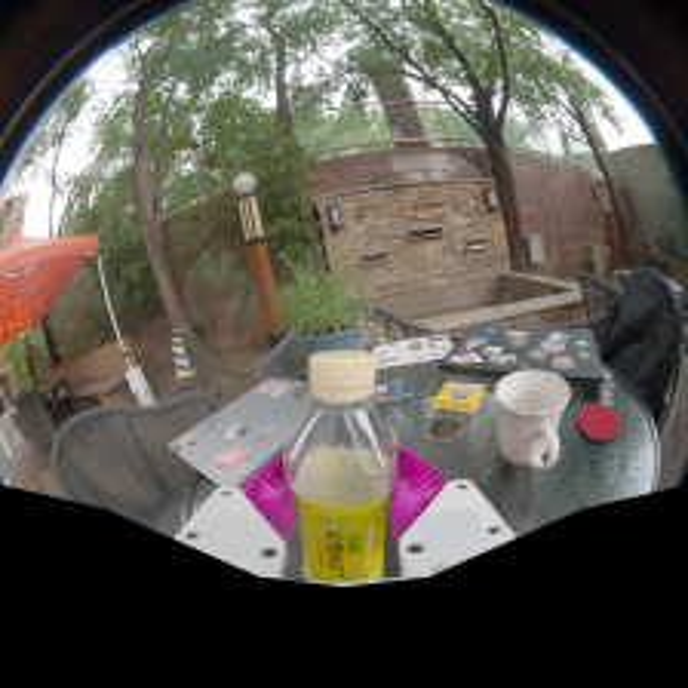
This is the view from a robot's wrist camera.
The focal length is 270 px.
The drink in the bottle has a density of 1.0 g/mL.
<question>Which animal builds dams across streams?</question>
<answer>Beavers build dams across streams.</answer>
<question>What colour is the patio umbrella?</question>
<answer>The patio umbrella is orange-red.</answer>
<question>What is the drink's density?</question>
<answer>The drink's density is 1.0 g/mL.</answer>
<question>Estimate how far from the lens the surface at (557, 250) is. Use m. Number only.</question>
<answer>3.01</answer>
<question>Can you tell how far the surface at (477, 268) is from the camera? Use m. Number only.</question>
<answer>3.25</answer>
<question>What is the distance between the camera and the white mug at (532, 416)? Use m. Number only.</question>
<answer>0.21</answer>
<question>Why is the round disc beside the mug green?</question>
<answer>The round disc beside the mug is actually red, not green.</answer>
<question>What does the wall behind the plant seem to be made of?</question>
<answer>Stone and brick</answer>
